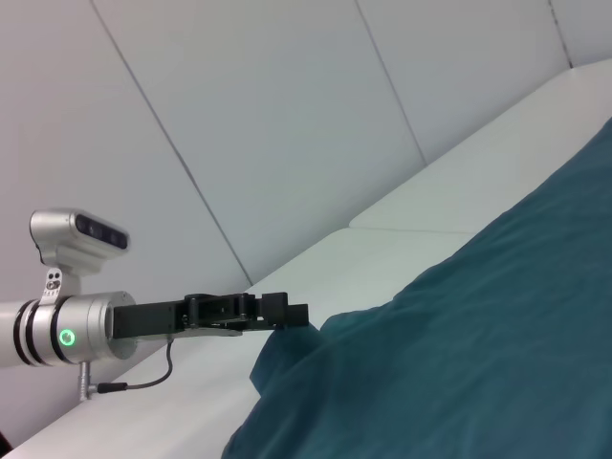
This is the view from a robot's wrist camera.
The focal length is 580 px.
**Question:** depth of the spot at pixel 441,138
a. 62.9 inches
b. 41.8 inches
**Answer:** b

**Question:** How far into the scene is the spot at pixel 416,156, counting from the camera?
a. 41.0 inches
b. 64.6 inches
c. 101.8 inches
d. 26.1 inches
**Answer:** a

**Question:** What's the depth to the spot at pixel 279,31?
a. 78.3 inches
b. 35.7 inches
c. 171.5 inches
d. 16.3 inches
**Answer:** b

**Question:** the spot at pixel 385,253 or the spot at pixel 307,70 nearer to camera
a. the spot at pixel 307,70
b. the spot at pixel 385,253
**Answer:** b

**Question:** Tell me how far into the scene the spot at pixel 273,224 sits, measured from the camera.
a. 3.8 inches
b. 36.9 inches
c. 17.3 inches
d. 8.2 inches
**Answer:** b

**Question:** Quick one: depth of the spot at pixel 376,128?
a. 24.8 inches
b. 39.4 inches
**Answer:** b

